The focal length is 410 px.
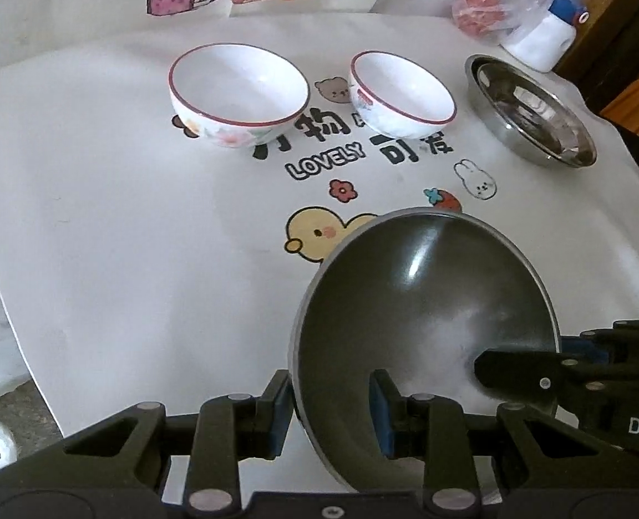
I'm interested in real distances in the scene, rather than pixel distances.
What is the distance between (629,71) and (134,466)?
1070mm

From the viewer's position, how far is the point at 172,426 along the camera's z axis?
8.9 cm

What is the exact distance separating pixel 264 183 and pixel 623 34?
84.5 centimetres

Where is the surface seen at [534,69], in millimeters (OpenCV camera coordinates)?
(325, -297, 526)

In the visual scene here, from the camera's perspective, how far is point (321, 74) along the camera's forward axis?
330 millimetres

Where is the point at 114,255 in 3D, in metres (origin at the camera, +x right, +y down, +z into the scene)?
(-0.105, -0.003, 0.194)

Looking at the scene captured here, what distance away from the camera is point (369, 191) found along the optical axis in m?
0.27

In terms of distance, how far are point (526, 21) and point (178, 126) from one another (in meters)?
0.50

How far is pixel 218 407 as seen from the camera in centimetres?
9.4

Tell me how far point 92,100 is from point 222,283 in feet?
0.55

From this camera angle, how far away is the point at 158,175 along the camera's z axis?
227mm

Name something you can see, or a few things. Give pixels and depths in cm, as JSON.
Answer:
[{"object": "word LOVELY", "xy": [325, 164], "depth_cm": 27.3}]

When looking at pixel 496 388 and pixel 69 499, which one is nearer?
pixel 69 499

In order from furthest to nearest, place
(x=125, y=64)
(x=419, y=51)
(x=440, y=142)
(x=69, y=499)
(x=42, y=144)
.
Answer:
1. (x=419, y=51)
2. (x=440, y=142)
3. (x=125, y=64)
4. (x=42, y=144)
5. (x=69, y=499)

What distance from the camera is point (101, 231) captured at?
19.8 centimetres

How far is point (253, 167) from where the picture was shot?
0.25m

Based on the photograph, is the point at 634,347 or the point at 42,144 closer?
the point at 634,347

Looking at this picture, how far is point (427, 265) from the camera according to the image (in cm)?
18.2
